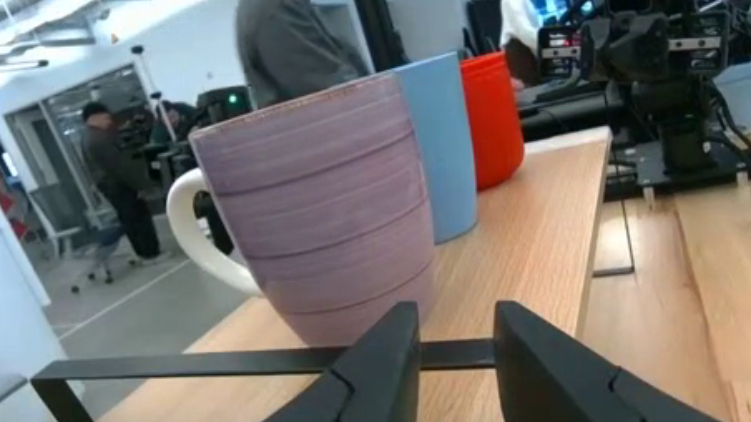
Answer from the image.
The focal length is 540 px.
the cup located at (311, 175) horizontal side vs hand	left
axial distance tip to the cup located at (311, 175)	8.2 cm
